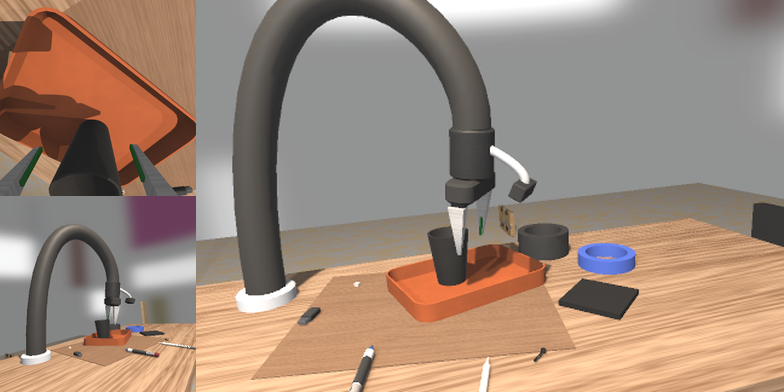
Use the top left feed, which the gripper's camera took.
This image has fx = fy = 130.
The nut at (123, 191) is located 21.9 centimeters from the end effector's fingertips.
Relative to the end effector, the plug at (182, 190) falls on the right.
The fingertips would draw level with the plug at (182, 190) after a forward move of 7.3 centimeters.
